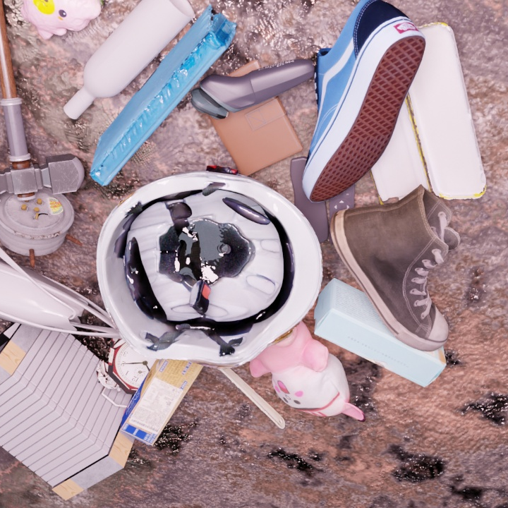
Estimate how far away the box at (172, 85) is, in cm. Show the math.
Endpoints: (225, 16), (90, 176)
Real size: about 24.2 cm
Size in pixels = sqrt((225 - 90)^2 + (176 - 16)^2) = 209 px
Focal length: about 650 px
Depth = focal length * real size / size in pixels = 650 * 24.2 / 209 = 75.3 cm
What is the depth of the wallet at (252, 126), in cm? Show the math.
Endpoints: (230, 73), (278, 162)
Real size: about 12.2 cm
Size in pixels = sqrt((278 - 230)^2 + (162 - 73)^2) = 101 px
Depth = focal length * real size / size in pixels = 650 * 12.2 / 101 = 78.5 cm
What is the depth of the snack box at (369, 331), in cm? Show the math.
Endpoints: (317, 301), (445, 365)
Real size: about 19.3 cm
Size in pixels = sqrt((445 - 317)^2 + (365 - 301)^2) = 143 px
Depth = focal length * real size / size in pixels = 650 * 19.3 / 143 = 87.7 cm
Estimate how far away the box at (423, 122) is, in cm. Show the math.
Endpoints: (421, 26), (460, 199)
Real size: about 20.1 cm
Size in pixels = sqrt((460 - 421)^2 + (199 - 26)^2) = 177 px
Depth = focal length * real size / size in pixels = 650 * 20.1 / 177 = 73.8 cm
